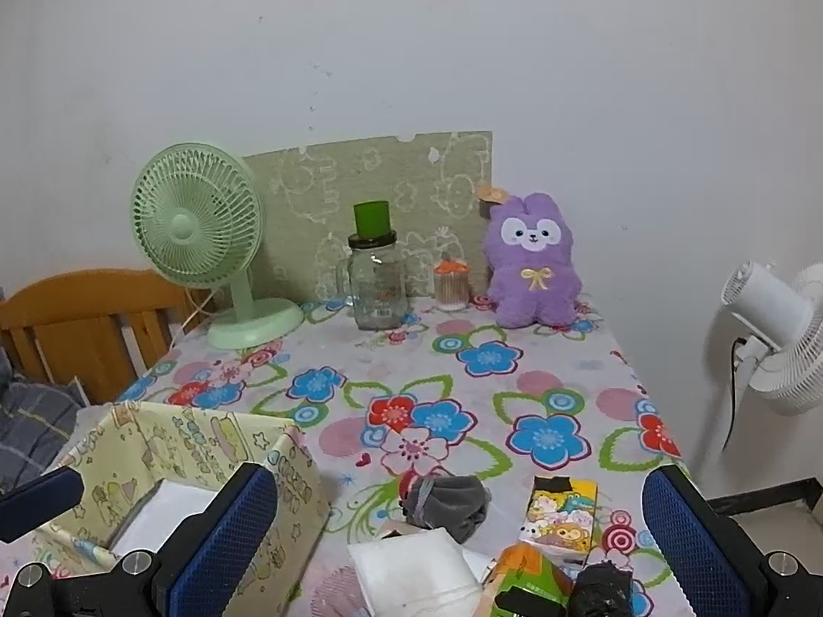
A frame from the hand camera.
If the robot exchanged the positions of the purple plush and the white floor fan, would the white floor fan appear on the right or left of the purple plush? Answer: Left
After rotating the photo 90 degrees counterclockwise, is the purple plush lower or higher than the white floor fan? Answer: Lower
